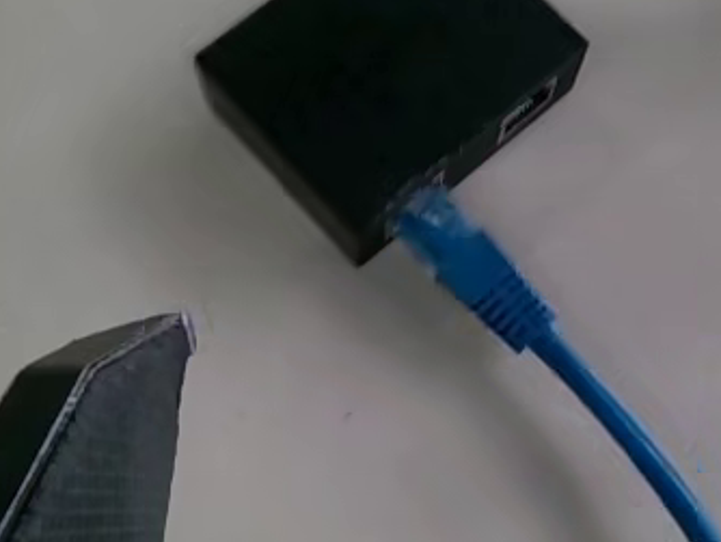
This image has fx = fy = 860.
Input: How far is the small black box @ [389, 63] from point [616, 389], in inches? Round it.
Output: 3 inches
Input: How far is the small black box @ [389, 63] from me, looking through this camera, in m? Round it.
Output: 0.15 metres
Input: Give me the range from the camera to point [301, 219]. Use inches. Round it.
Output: 6 inches
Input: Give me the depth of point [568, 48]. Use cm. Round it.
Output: 15 centimetres
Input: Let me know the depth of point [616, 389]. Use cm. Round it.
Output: 15 centimetres
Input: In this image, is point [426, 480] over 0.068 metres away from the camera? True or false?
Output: true
